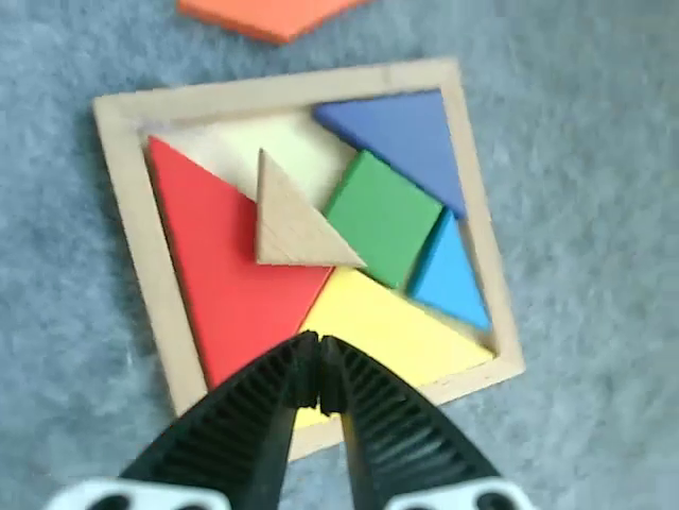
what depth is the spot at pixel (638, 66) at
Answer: Estimated at 22.2 cm.
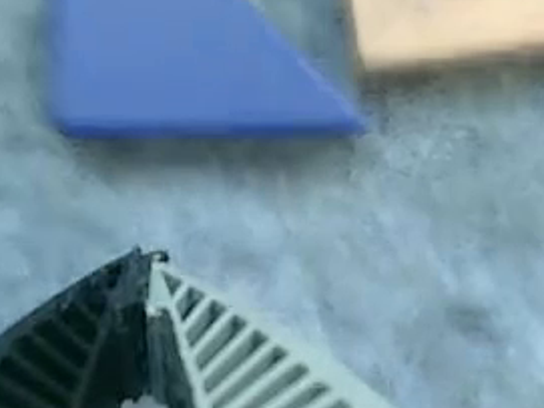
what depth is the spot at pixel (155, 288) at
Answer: Estimated at 11.9 cm.
